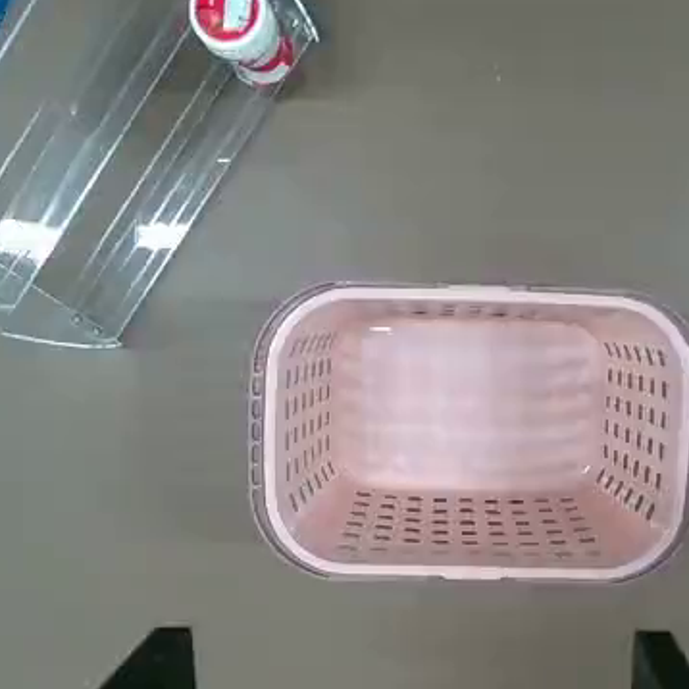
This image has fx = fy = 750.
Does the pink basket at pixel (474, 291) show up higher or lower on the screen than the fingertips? higher
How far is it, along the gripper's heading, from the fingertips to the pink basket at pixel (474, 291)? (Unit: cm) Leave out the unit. 34.8
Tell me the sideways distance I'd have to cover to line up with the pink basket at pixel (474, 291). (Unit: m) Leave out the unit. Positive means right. +0.013
